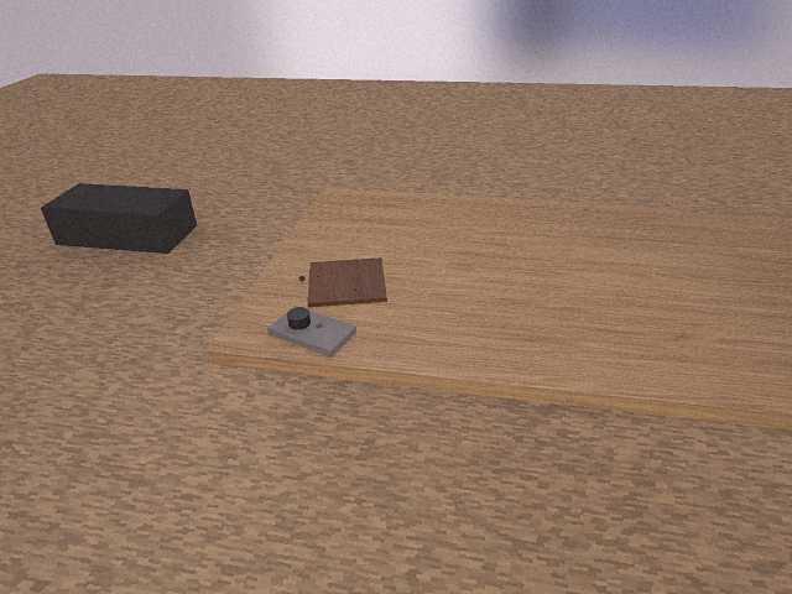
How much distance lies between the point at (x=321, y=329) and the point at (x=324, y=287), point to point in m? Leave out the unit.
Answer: 0.123
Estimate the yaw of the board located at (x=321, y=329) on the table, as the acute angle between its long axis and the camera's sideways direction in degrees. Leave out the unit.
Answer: 30
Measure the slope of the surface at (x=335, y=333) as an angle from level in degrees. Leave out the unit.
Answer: 1
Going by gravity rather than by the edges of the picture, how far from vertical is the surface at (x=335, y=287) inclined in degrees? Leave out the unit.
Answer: 90
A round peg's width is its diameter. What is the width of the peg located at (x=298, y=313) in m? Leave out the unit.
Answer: 0.034
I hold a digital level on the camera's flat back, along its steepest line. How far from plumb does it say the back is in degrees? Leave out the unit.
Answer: 34
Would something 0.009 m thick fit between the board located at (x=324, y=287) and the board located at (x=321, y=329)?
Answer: Yes.
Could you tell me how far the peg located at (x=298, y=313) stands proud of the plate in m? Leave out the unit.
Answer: 0.019
